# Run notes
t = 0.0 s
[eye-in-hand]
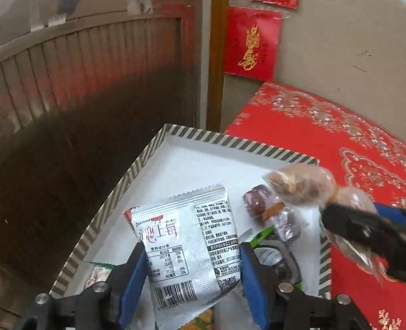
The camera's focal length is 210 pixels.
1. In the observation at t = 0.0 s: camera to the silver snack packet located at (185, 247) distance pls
10.5cm
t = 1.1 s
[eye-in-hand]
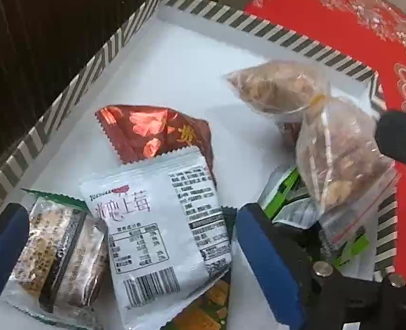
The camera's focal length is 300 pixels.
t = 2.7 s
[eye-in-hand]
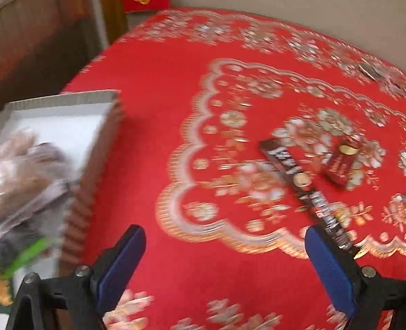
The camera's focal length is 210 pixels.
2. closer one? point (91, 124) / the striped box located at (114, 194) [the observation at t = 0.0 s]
the striped box located at (114, 194)
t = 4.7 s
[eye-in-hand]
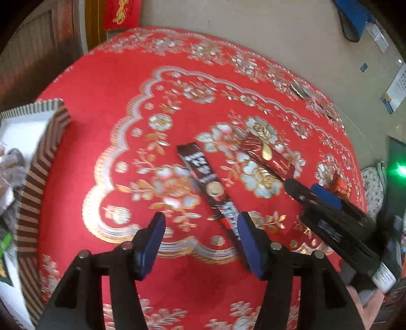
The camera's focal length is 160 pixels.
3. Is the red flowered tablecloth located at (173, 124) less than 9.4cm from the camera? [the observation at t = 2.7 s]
nope
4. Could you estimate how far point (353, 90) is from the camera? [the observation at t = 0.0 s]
52.7cm
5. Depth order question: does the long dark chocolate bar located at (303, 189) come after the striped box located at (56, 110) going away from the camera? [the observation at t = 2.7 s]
nope
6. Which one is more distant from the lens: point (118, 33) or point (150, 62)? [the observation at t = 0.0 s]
point (150, 62)
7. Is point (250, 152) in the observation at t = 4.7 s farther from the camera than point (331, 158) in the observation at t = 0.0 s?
nope
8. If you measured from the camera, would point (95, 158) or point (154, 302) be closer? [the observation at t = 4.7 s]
point (154, 302)
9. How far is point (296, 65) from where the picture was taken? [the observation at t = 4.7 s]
38.7cm
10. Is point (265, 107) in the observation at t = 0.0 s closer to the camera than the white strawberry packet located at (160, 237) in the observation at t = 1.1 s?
nope
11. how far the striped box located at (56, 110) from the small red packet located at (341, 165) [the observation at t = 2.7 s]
35.3cm
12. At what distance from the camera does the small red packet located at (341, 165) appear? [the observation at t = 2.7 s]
19.1cm
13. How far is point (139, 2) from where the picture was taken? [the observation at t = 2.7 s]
48.5cm
